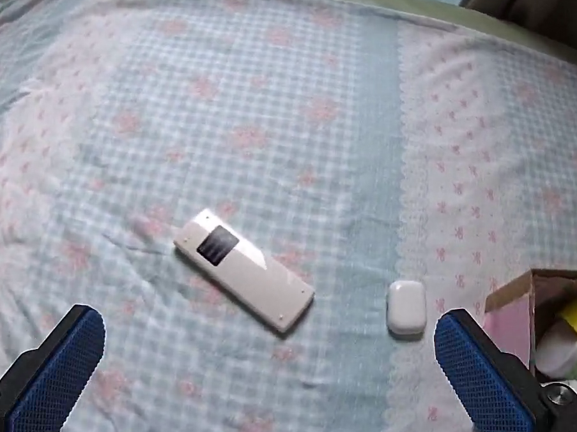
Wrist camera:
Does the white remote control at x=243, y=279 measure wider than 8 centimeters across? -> nope
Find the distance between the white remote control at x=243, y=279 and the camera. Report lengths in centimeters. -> 42.0
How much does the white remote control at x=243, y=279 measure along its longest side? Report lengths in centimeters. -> 16.5
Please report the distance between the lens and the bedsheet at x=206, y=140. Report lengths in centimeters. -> 51.8
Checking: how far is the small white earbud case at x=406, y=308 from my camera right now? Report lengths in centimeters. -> 40.7
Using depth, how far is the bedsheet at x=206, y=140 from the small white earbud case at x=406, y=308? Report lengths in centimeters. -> 32.9
